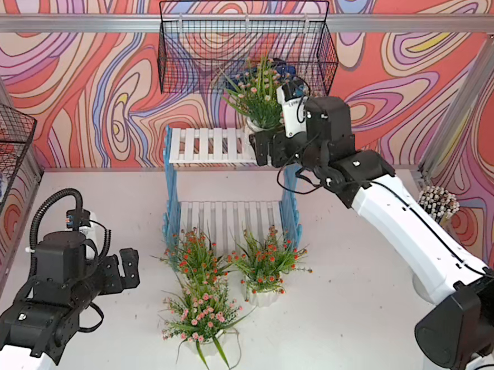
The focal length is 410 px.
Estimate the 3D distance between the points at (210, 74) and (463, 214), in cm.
76.8
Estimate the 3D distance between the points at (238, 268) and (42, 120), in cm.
69.2
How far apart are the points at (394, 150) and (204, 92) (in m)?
0.60
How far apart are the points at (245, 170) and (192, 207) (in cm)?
23.8
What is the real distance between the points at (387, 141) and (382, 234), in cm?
73.0
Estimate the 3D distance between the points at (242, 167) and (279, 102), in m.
0.53
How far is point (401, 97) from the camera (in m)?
1.09
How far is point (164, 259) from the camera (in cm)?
89.6
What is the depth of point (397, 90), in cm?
107.0
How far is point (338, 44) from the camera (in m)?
0.98
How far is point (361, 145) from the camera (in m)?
1.22
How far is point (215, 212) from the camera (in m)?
1.10
